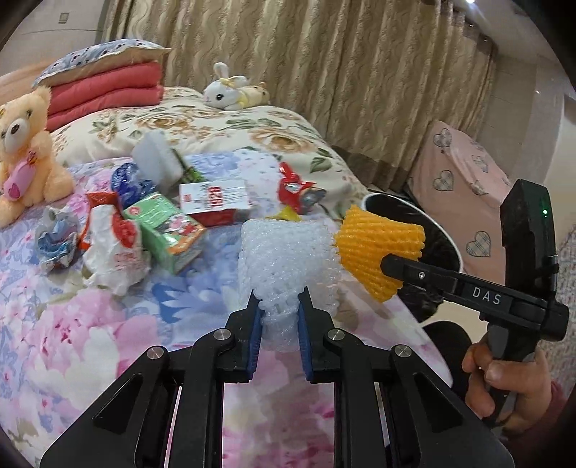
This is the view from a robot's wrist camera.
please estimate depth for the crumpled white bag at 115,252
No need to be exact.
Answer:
approximately 0.14 metres
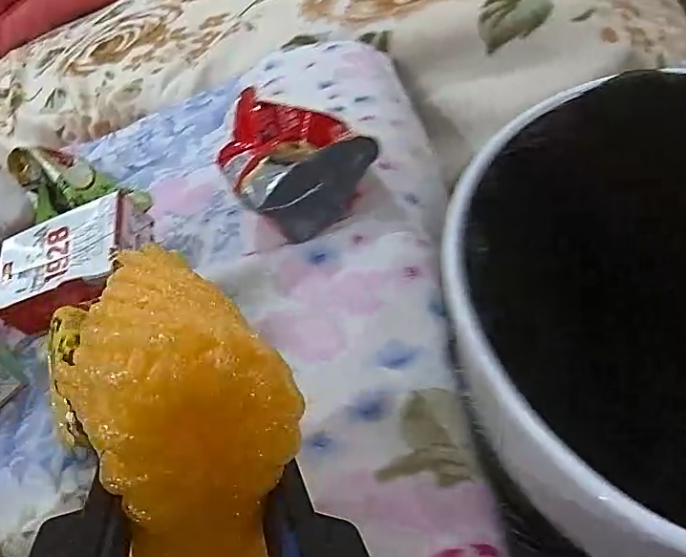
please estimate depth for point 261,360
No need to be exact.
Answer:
approximately 0.11 metres
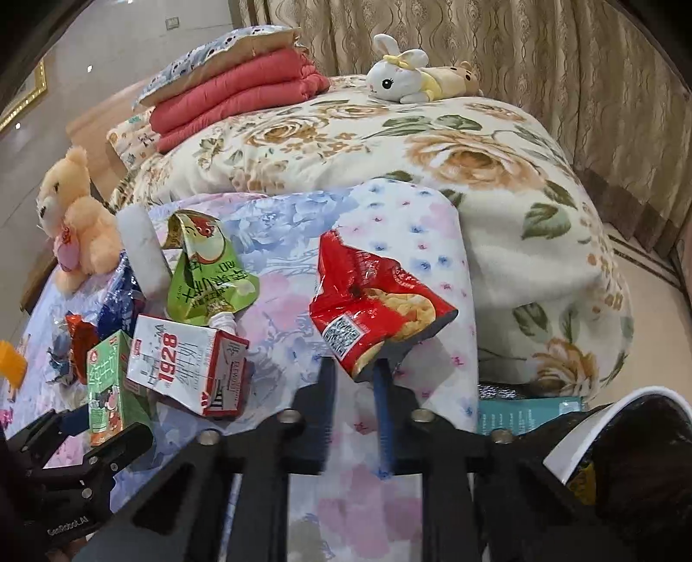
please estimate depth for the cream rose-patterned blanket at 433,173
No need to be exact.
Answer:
approximately 0.27 metres
